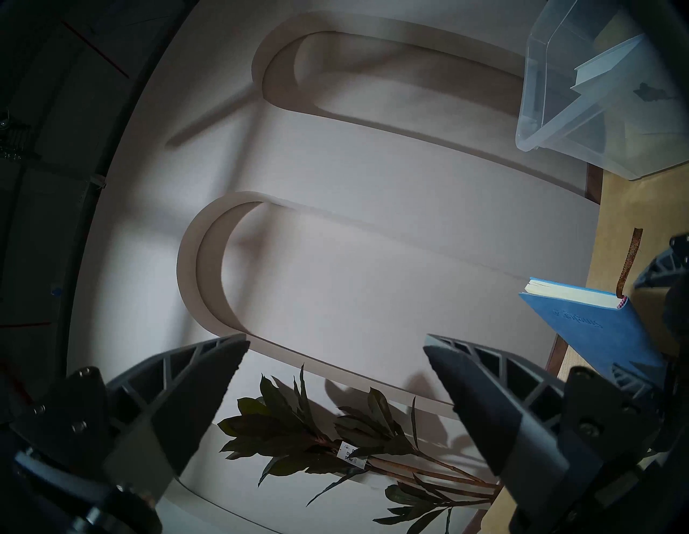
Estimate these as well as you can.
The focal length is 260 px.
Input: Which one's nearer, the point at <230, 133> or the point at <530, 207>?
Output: the point at <530, 207>
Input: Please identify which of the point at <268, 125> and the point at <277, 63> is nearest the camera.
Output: the point at <268, 125>
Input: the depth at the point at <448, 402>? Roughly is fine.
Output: 5 ft
